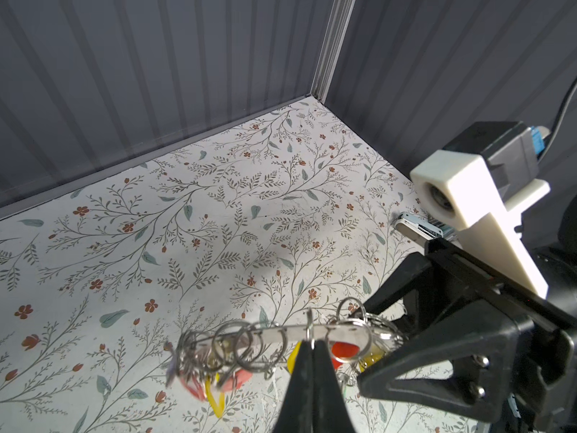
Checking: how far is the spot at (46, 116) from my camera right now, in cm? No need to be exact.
39cm.

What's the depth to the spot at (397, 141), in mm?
652mm.

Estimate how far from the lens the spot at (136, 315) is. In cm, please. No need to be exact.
36cm.

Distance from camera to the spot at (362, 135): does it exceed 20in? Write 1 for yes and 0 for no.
1

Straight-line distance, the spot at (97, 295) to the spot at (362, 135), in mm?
702mm.

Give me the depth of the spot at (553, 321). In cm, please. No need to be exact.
11cm.

